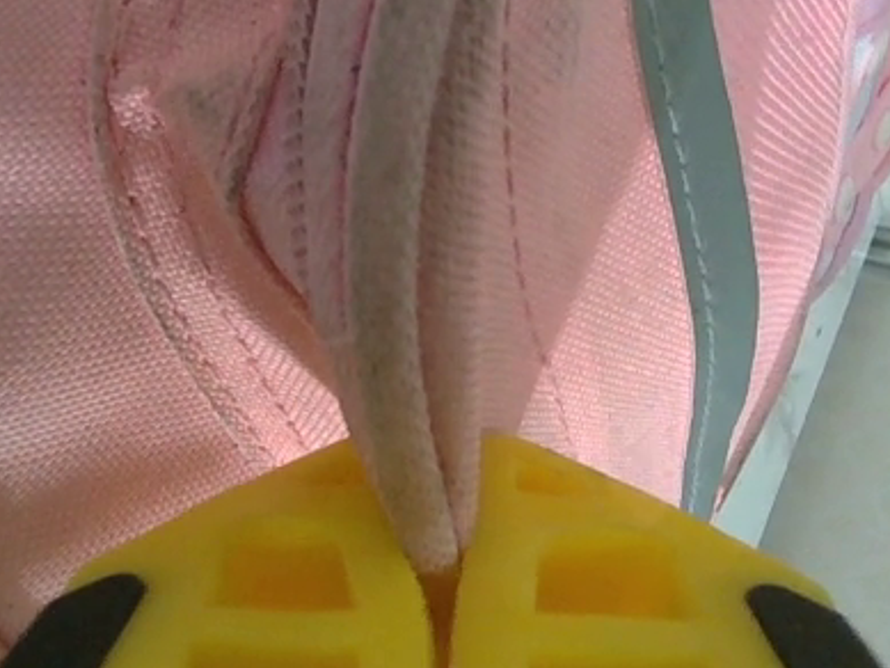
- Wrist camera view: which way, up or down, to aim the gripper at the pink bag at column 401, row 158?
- Up.
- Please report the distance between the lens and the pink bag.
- 7 cm.
